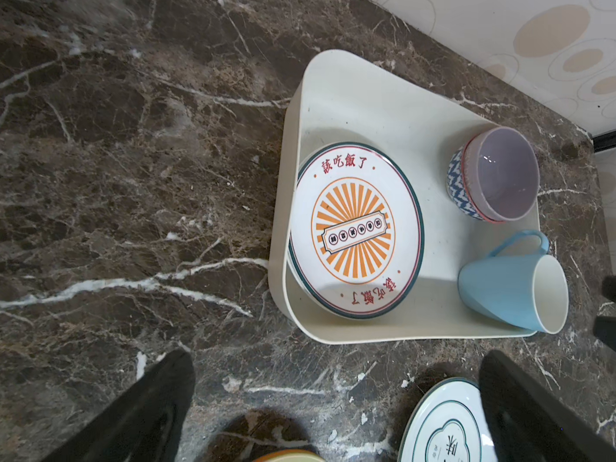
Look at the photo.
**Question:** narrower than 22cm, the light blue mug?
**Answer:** Yes

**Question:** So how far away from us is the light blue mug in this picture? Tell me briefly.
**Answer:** Somewhere near 33.6cm.

